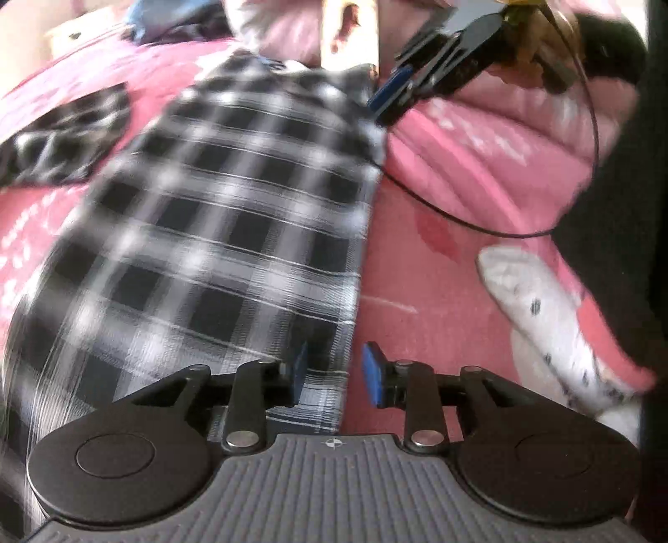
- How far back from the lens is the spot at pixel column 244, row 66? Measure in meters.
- ~0.32m.
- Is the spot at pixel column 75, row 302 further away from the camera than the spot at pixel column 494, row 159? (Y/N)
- N.
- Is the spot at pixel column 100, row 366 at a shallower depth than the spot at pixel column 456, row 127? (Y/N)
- Y.
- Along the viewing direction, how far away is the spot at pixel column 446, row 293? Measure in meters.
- ~0.22m.
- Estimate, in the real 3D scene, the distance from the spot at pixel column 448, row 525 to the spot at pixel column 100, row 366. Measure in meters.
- ~0.18m.
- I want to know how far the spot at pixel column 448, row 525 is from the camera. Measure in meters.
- ~0.04m.
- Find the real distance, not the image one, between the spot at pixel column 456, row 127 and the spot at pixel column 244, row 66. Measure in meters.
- ~0.28m.
